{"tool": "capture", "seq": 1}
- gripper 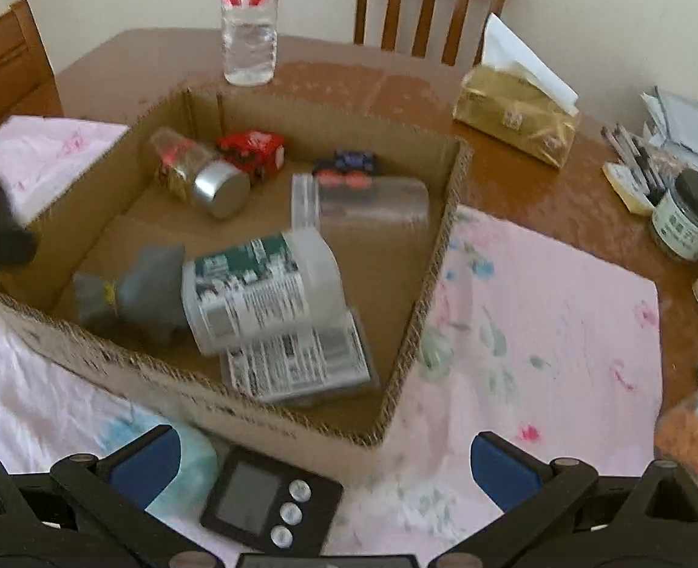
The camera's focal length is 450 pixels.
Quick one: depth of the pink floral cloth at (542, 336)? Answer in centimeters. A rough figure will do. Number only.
31

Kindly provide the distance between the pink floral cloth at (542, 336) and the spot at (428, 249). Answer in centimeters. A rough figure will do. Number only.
11

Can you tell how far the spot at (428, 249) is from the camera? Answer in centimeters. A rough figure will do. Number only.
33

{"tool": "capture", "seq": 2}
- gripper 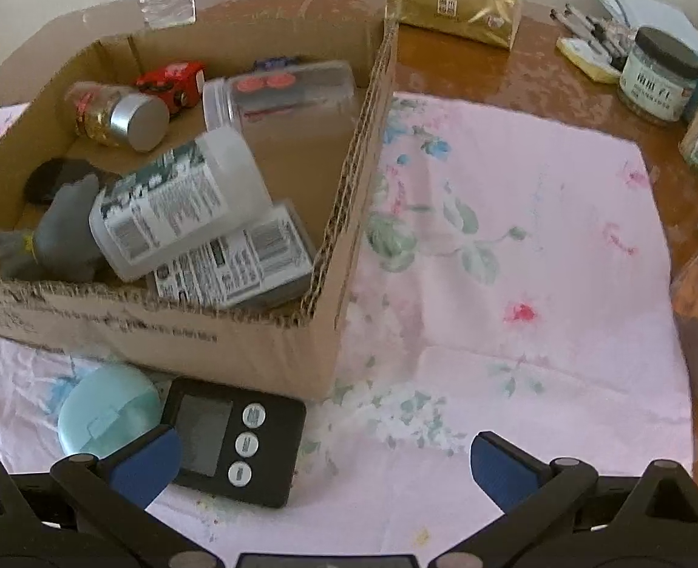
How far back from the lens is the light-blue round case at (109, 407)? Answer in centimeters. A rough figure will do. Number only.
18

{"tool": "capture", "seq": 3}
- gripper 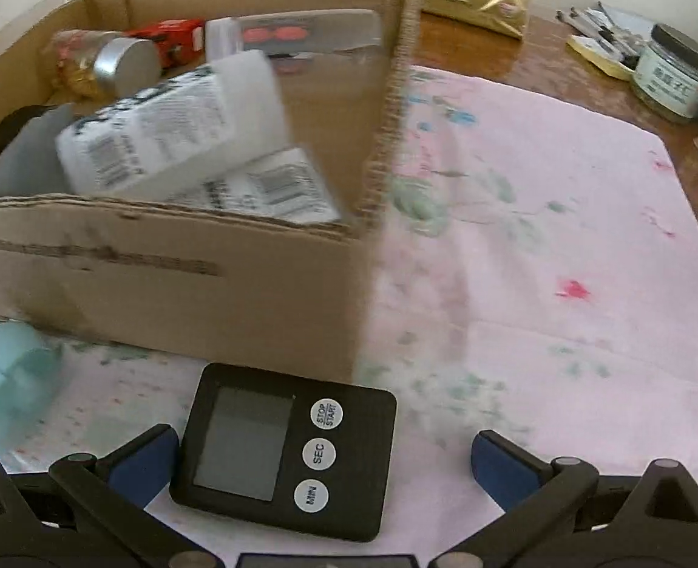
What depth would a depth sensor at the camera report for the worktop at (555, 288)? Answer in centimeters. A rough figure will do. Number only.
19

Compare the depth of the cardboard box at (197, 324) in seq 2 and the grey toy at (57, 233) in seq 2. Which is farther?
grey toy

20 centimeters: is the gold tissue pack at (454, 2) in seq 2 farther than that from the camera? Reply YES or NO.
YES

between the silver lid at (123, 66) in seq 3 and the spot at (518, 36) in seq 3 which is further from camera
spot at (518, 36) in seq 3

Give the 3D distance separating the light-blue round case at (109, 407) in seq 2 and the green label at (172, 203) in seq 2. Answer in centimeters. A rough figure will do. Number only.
10

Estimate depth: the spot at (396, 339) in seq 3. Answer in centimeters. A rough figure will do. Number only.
17

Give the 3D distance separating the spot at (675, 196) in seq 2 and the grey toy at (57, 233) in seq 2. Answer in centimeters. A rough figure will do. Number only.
42

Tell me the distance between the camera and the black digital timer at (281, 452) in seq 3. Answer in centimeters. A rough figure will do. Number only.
13

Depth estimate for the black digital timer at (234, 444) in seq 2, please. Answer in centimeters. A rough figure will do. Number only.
19

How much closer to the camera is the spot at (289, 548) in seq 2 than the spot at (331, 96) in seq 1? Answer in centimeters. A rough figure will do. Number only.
31

